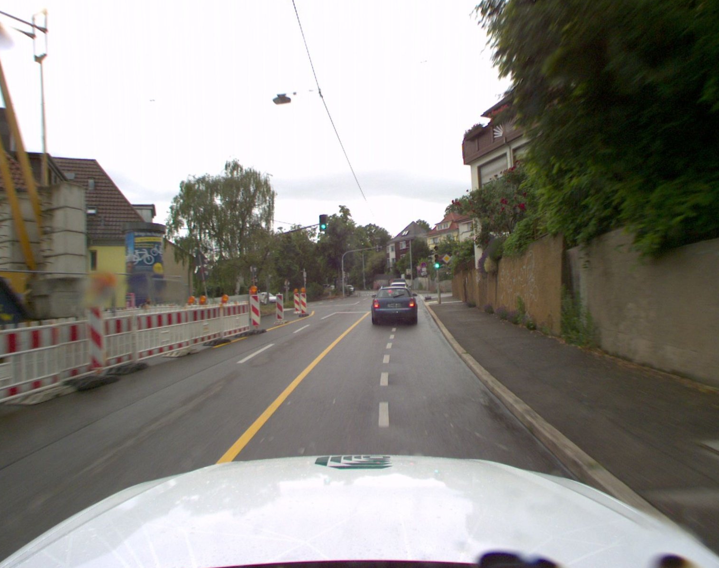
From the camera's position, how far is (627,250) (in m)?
7.69

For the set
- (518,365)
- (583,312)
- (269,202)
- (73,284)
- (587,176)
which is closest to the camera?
(518,365)

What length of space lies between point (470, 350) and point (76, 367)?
288 inches

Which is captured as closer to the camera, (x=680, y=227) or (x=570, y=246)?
(x=680, y=227)

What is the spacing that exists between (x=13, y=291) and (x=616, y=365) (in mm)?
9183

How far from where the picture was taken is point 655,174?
6688 millimetres

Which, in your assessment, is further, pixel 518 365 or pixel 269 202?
pixel 269 202

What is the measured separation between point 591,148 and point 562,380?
337 centimetres

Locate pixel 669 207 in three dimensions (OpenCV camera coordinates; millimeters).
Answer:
(3964, -969, 6027)

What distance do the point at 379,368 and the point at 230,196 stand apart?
29776 mm

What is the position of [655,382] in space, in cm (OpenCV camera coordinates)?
(381, 125, 608)

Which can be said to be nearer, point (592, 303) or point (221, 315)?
point (592, 303)

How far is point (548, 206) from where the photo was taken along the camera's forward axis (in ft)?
32.3

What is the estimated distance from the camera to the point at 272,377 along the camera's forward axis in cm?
757

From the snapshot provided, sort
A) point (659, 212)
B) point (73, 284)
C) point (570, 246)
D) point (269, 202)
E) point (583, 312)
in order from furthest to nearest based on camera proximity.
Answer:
point (269, 202) > point (73, 284) > point (570, 246) > point (583, 312) > point (659, 212)

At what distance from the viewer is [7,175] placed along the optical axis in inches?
466

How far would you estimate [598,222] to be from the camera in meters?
8.88

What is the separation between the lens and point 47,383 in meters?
6.48

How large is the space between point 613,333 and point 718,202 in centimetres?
318

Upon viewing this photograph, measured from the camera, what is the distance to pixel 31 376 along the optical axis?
245 inches

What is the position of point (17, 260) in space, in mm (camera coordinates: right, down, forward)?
(-9294, -613, 12172)

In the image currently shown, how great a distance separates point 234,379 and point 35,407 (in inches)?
108

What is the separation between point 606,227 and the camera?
8763 millimetres
